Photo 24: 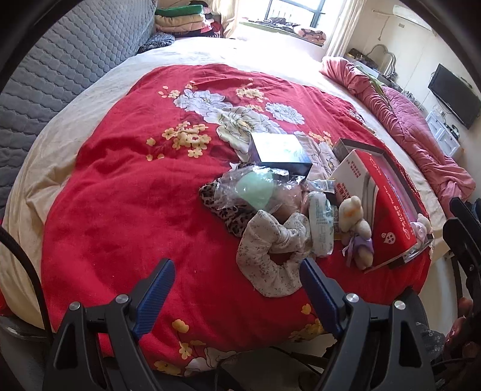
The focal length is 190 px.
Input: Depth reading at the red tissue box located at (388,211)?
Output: Somewhere near 0.192m.
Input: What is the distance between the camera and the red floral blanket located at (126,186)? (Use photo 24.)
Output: Depth: 0.220m.
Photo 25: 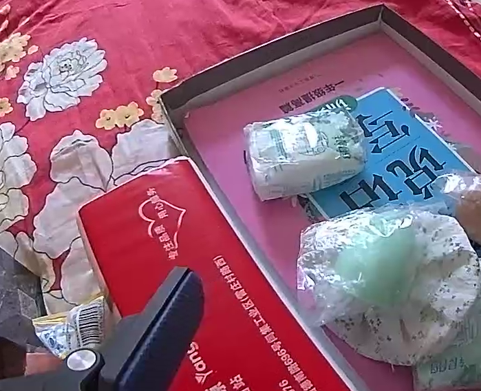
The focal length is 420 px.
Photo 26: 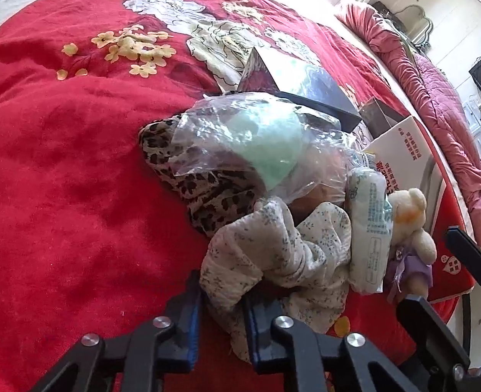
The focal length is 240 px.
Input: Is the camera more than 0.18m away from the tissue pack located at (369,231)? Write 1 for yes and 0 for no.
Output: 0
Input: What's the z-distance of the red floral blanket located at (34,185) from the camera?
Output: It's 0.099m away.
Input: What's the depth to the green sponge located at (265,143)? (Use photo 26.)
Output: The camera is 0.102m from the green sponge located at (265,143).
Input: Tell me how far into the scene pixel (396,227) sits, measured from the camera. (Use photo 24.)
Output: 0.179m.
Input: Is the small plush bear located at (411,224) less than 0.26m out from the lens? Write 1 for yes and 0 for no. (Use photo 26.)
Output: 1
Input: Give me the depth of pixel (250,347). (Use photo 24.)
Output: Looks like 0.182m.
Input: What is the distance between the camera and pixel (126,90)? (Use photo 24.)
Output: Around 0.386m.
